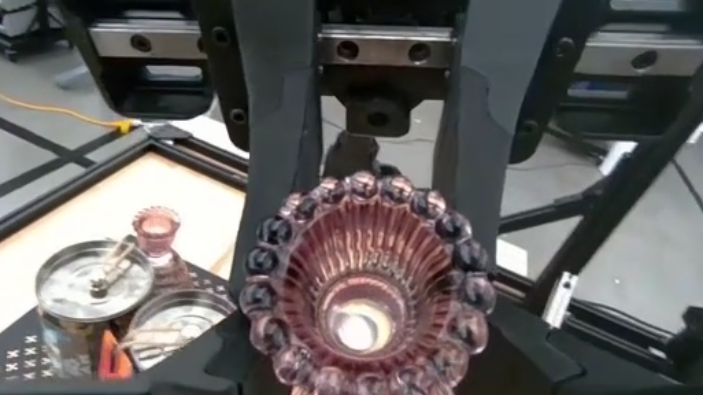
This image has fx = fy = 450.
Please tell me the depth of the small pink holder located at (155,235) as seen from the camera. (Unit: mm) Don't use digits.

Three hundred thirty-two millimetres.

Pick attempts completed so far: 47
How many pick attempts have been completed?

47 pick attempts have been completed so far.

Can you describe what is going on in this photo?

A robot gripper with dark fingers is over a pink glass piece with a beaded rim, seen from above. To the left, a smaller pink glass piece sits near two round metal-topped containers by a light-coloured surface with a black frame. A grey floor with cables and equipment is visible in the background.

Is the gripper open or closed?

Partly open

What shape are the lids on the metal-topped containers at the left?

Round

